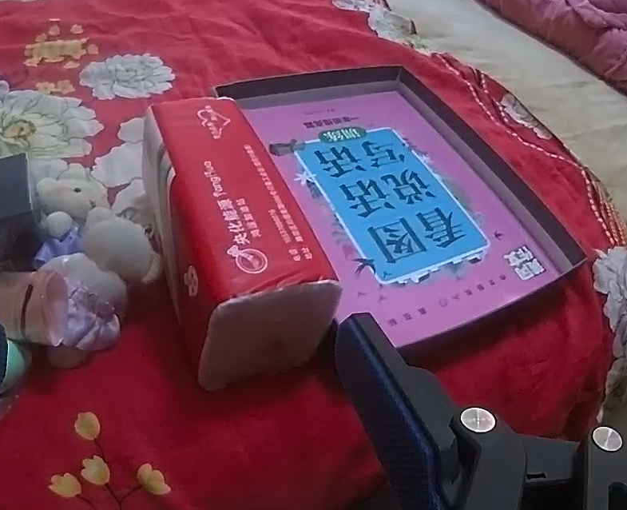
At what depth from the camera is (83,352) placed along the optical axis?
0.923 feet

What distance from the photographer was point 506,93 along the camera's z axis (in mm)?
573

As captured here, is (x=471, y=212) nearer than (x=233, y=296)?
No

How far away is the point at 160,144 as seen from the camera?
0.995 ft

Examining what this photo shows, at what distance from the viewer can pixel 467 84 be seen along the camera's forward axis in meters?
0.58

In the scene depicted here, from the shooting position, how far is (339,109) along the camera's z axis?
501mm

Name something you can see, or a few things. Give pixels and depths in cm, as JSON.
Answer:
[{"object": "red tissue pack", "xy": [238, 233], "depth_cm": 26.3}]

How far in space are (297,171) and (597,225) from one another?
0.32m

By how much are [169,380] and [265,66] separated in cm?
40.0

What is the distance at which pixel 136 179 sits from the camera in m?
0.39

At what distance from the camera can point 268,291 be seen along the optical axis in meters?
0.24

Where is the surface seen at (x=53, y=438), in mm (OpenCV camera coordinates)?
(-142, 113, 245)

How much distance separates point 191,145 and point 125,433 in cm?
18.3

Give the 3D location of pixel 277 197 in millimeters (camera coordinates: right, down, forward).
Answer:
(-21, -33, 290)

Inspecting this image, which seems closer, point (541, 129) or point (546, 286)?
point (546, 286)

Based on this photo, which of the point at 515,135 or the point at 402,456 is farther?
the point at 515,135

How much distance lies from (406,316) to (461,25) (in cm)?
62.3

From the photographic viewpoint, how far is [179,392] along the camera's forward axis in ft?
0.93
